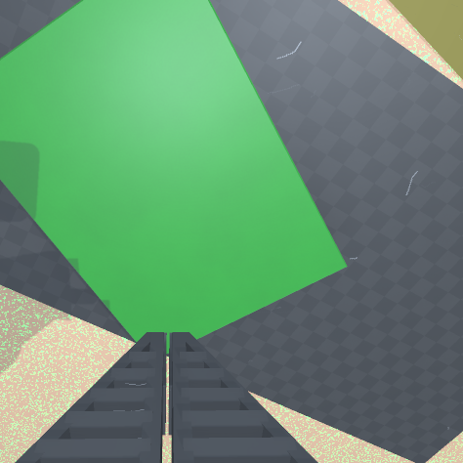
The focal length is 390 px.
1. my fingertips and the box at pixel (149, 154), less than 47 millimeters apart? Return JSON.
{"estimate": false}
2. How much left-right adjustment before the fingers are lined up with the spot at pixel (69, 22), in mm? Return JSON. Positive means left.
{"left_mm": 45}
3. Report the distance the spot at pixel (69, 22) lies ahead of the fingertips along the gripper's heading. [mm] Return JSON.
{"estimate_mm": 117}
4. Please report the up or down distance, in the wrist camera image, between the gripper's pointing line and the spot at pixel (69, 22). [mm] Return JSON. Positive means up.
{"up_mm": 85}
